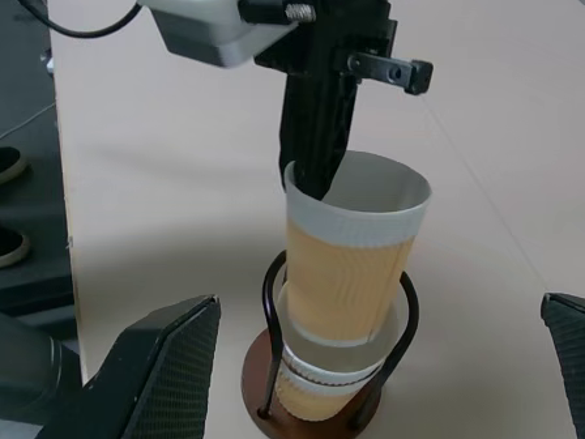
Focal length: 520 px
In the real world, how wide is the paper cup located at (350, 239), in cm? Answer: About 5.9 cm
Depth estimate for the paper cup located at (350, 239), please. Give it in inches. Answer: About 8.9 in
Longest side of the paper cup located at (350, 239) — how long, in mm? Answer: About 101 mm
